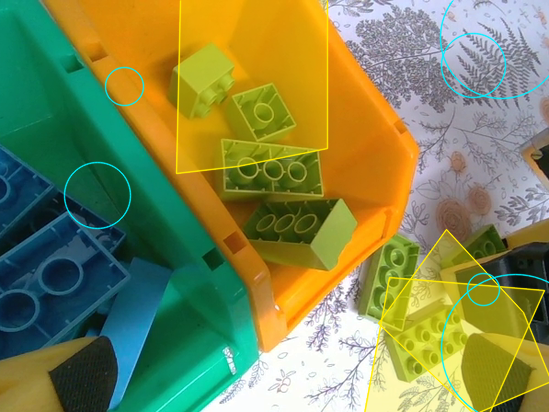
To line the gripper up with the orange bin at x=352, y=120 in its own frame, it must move 3.5 centimeters up.
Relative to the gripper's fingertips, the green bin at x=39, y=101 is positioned 12.6 centimeters left, 4.8 centimeters up and 11.9 centimeters forward.
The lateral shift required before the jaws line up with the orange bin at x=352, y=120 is 3.8 centimeters right.
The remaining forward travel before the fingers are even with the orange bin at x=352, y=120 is 13.7 centimeters.
